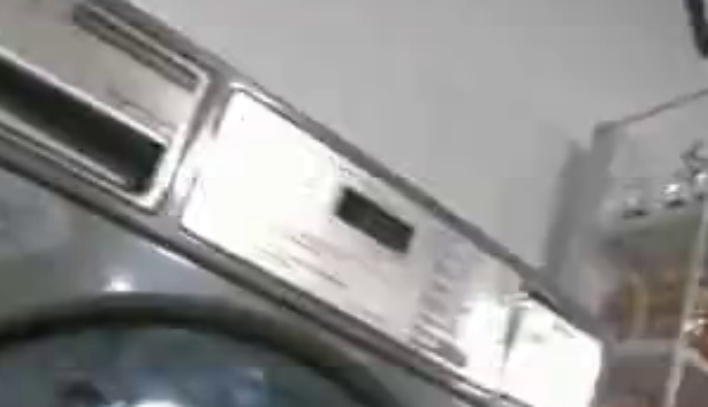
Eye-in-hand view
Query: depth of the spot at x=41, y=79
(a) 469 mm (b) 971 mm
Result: a
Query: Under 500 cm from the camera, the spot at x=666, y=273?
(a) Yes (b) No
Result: a
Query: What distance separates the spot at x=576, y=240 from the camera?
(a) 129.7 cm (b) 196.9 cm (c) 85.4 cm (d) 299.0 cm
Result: b
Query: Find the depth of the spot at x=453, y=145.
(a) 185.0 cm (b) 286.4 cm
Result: a
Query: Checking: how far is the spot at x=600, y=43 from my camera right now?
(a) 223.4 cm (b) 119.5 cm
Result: a
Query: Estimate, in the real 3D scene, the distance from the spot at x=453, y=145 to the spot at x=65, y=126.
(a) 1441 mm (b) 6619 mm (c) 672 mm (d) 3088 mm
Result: a
